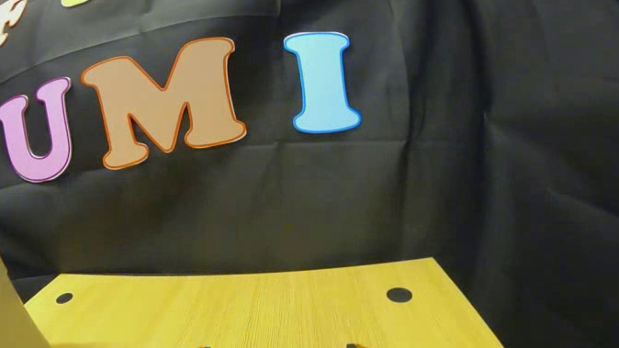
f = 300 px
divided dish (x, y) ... Not found.
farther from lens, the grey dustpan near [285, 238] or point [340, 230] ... Not in this picture.
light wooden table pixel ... [280, 327]
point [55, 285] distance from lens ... 60.3cm.
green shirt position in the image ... Not in frame.
